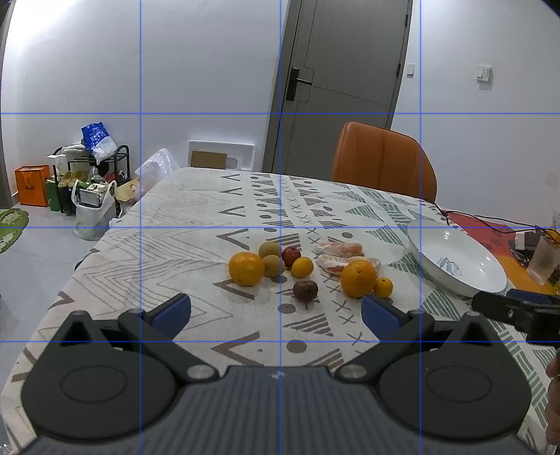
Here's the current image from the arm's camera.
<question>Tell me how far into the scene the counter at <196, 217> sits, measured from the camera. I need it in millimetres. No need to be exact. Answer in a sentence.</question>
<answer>The photo places the counter at <196, 217> at a depth of 377 millimetres.</answer>
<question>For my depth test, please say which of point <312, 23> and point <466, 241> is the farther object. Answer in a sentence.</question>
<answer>Depth comparison of point <312, 23> and point <466, 241>: the farther is point <312, 23>.</answer>
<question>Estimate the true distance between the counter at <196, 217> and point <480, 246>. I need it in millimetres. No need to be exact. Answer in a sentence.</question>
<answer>The vector from the counter at <196, 217> to point <480, 246> has a length of 507 millimetres.</answer>
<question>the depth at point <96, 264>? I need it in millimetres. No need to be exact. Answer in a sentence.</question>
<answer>Along the camera's viewing axis, point <96, 264> is 247 millimetres out.</answer>
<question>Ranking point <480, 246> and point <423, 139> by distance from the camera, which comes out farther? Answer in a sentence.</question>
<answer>Between point <423, 139> and point <480, 246>, the one that lies farther from the camera is point <423, 139>.</answer>
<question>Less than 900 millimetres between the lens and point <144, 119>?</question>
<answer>nope</answer>
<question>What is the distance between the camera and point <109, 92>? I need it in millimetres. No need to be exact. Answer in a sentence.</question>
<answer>The z-distance from the camera to point <109, 92> is 1352 millimetres.</answer>
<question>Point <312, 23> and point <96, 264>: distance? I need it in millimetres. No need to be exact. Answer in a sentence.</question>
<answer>The actual distance between point <312, 23> and point <96, 264> is close to 1808 millimetres.</answer>
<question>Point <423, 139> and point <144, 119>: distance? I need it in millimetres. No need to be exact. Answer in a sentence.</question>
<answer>The distance separating point <423, 139> and point <144, 119> is roughly 1833 millimetres.</answer>
